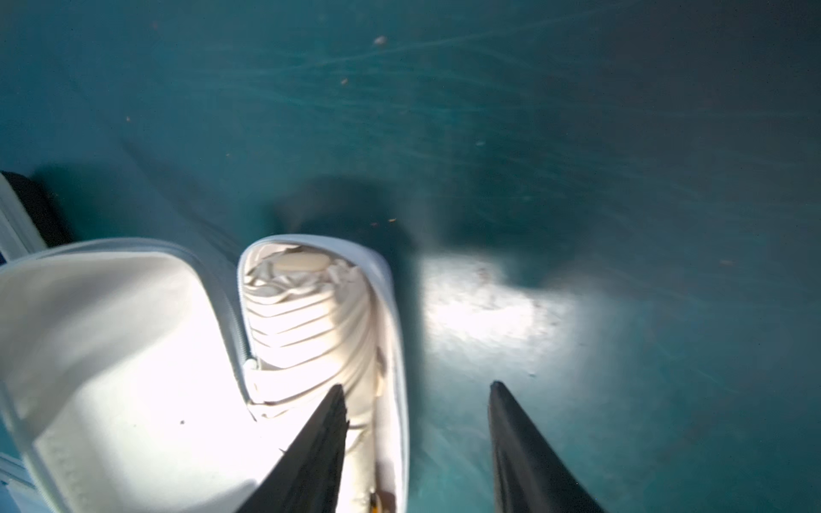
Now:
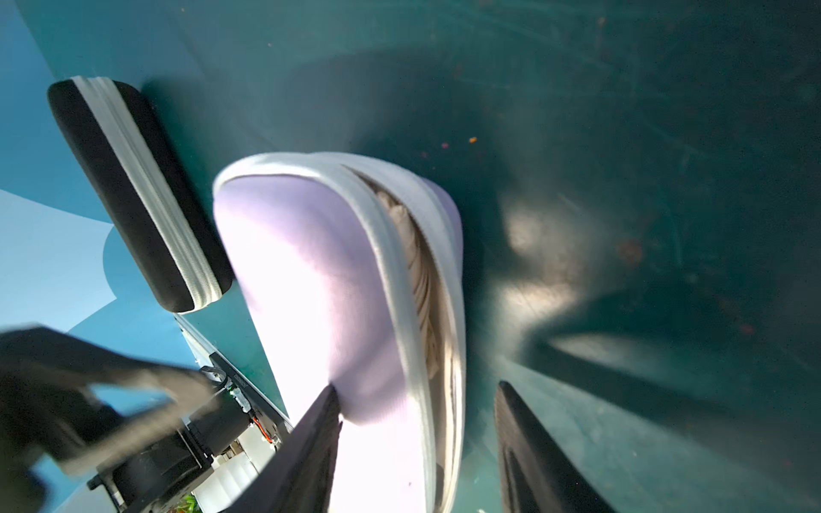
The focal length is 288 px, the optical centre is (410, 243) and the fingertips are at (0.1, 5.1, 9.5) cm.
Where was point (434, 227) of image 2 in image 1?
[376, 274]
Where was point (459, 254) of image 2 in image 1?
[390, 291]
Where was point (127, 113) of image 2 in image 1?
[17, 204]
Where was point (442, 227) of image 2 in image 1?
[380, 274]
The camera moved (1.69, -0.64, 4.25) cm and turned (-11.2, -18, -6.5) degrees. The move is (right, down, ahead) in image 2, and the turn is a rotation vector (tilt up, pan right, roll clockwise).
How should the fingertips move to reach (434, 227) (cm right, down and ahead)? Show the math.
In image 1: (376, 274)
Lens distortion: small
Without the rotation = (376, 274) rotated by (11.2, 18, 6.5) degrees = (467, 218)
Shift in x = 467 - 434 = 33 px
Pixels from centre = 467 - 410 = 57 px
Depth = (focal length × move right - pixels from centre × move ahead) / shift = (288 × 1.69 - 57 × 4.25) / 33 = (486.72 - 242.25) / 33 = 244.47 / 33 = 7.4 cm
Right of the camera = (x - centre x) × depth / focal length = (434 - 410) × 7.4 / 288 = 0.6 cm
Down from the camera = (y - centre y) × depth / focal length = (227 - 243) × 7.4 / 288 = -0.4 cm
Offset = (right, down, depth) - fingertips = (0.6, -0.4, 7.4) - (0.1, 5.1, 9.5) = (0.5, -5.5, -2.1) cm
Would closing now pinch that exact spot? no
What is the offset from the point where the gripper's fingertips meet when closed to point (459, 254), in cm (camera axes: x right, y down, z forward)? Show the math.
In image 1: (390, 291)
Lens distortion: small, but non-square pixels can throw off triangulation
Depth ≈ 8.9 cm
Right of the camera = (x - centre x) × depth / focal length = (459 - 410) × 8.9 / 288 = 1.5 cm
Down from the camera = (y - centre y) × depth / focal length = (254 - 243) × 8.9 / 288 = 0.3 cm
Offset = (right, down, depth) - fingertips = (1.5, 0.3, 8.9) - (0.1, 5.1, 9.5) = (1.4, -4.8, -0.6) cm
Would closing now pinch that exact spot? no
